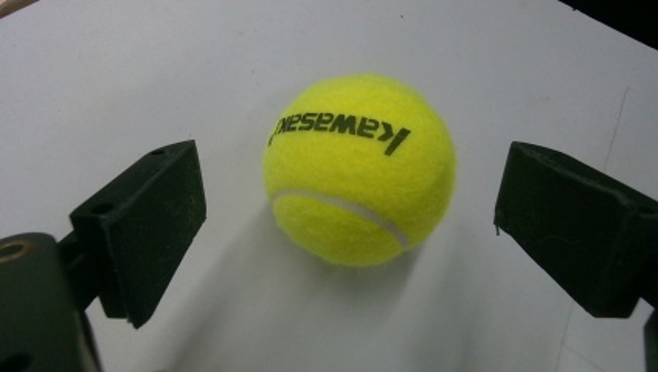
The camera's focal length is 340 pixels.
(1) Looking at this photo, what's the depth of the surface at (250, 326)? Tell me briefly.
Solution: The camera sees the surface at (250, 326) at a depth of 4.8 inches.
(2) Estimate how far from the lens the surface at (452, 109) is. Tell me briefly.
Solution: The surface at (452, 109) lies at roughly 7.5 inches from the camera.
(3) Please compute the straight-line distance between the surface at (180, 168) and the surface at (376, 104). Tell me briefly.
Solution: A string stretched from the surface at (180, 168) to the surface at (376, 104) would measure 2.2 inches.
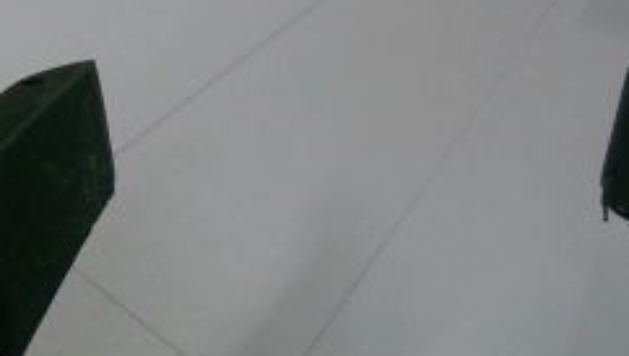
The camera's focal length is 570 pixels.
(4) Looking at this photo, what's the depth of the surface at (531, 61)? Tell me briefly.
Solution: The camera sees the surface at (531, 61) at a depth of 10.1 inches.
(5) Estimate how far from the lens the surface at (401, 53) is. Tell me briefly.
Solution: The surface at (401, 53) lies at roughly 9.8 inches from the camera.
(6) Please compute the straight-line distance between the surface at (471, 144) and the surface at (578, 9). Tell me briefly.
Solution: A string stretched from the surface at (471, 144) to the surface at (578, 9) would measure 5.4 inches.
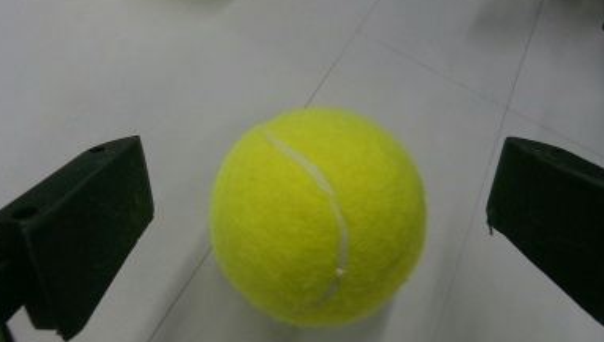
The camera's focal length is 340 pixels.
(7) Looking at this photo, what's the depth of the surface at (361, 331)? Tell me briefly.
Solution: The camera sees the surface at (361, 331) at a depth of 5.0 inches.
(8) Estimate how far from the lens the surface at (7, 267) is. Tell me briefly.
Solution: The surface at (7, 267) lies at roughly 2.1 inches from the camera.
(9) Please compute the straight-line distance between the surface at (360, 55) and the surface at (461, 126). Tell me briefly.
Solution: A string stretched from the surface at (360, 55) to the surface at (461, 126) would measure 2.5 inches.
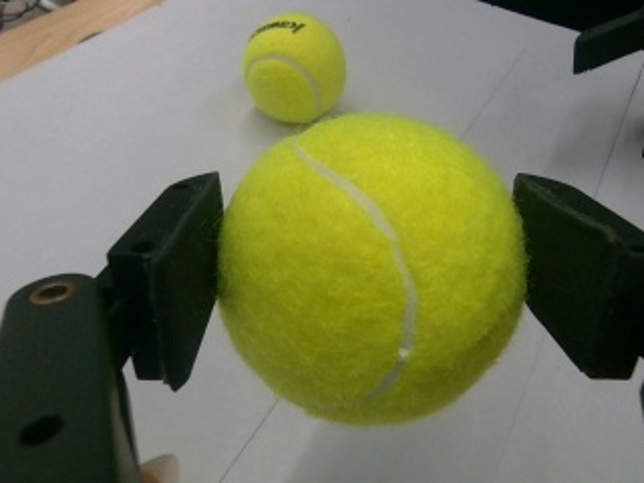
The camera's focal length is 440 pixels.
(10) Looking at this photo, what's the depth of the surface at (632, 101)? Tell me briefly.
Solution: The camera sees the surface at (632, 101) at a depth of 13.1 inches.
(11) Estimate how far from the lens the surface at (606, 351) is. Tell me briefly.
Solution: The surface at (606, 351) lies at roughly 3.2 inches from the camera.
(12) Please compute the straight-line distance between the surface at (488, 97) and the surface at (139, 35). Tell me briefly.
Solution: A string stretched from the surface at (488, 97) to the surface at (139, 35) would measure 11.3 inches.
